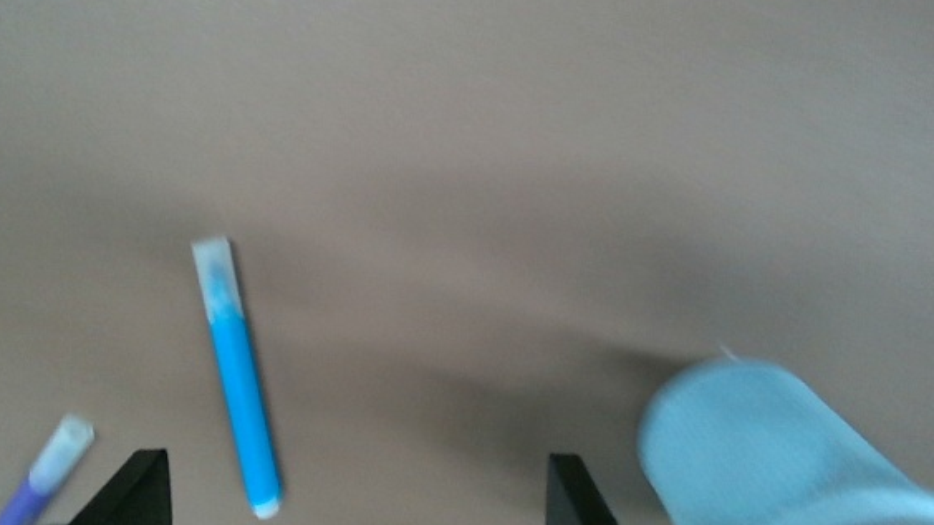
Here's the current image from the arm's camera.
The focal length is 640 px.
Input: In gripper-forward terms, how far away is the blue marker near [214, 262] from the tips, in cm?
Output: 11.9cm.
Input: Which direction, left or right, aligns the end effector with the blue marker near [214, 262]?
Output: Left.
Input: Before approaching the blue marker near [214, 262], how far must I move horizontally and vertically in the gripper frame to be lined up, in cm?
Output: 7.2cm left; 3.5cm up.
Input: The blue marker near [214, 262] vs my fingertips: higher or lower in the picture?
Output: Higher.
